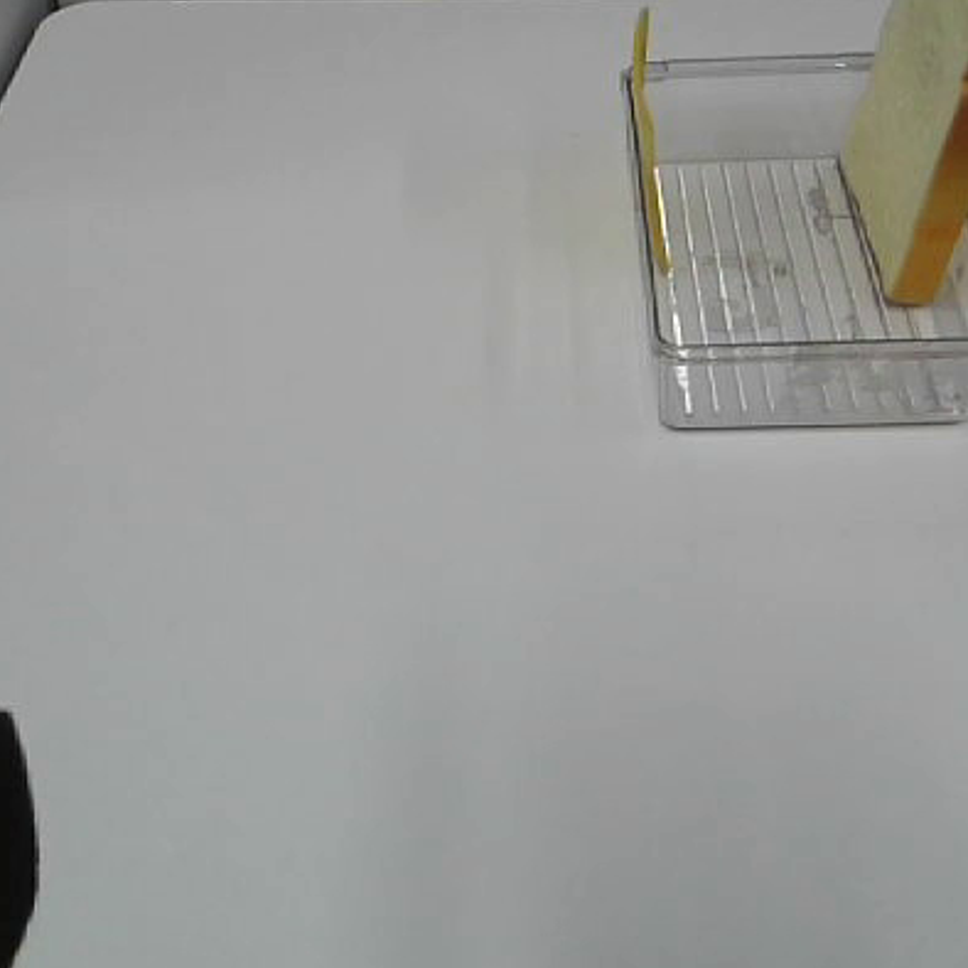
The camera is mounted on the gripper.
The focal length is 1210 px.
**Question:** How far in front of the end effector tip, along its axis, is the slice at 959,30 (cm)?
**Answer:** About 37.2 cm.

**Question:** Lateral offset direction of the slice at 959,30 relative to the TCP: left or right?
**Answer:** Right.

